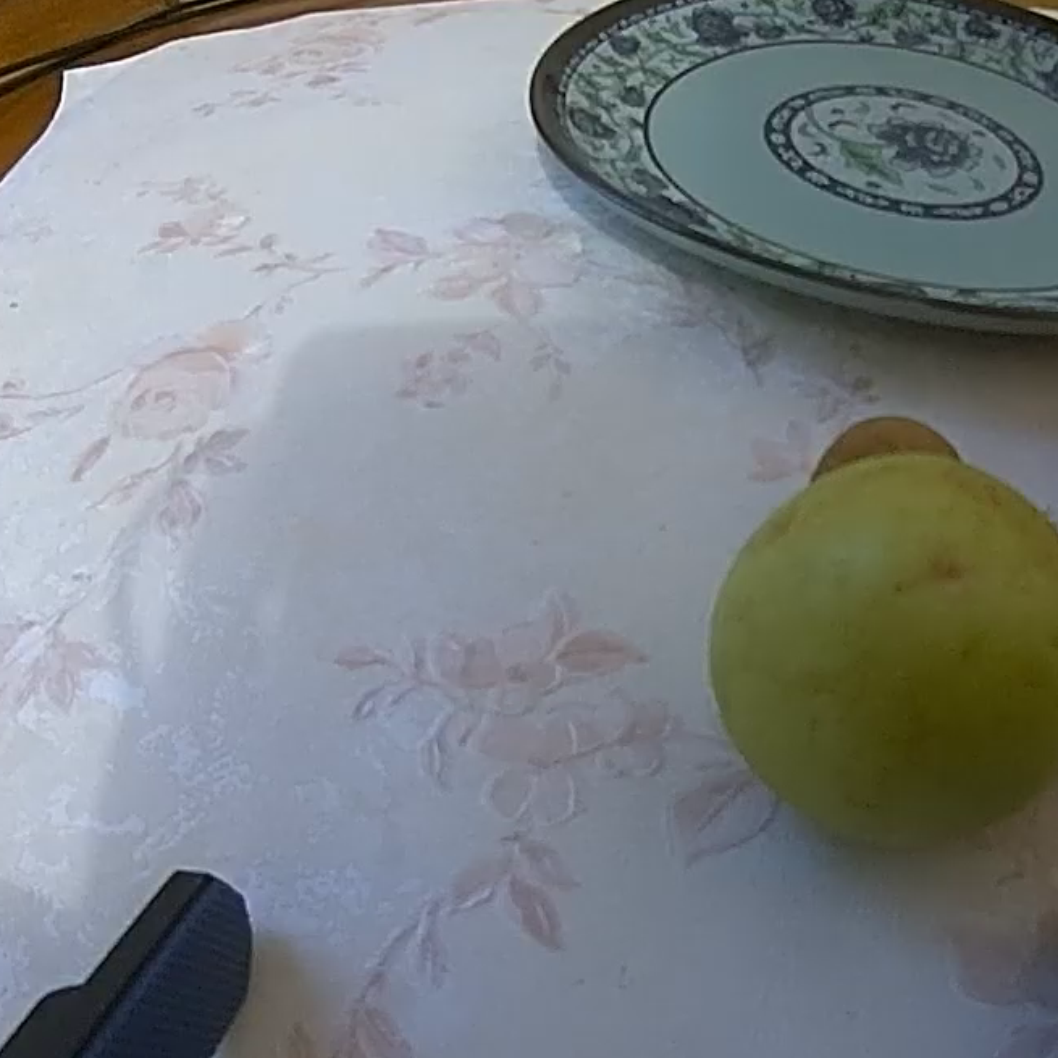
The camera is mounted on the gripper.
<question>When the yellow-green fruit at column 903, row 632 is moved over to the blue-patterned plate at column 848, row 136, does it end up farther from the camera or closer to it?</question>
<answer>farther</answer>
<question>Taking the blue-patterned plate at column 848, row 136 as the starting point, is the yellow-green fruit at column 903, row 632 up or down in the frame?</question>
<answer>down</answer>
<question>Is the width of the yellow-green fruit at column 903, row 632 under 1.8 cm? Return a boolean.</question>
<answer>false</answer>
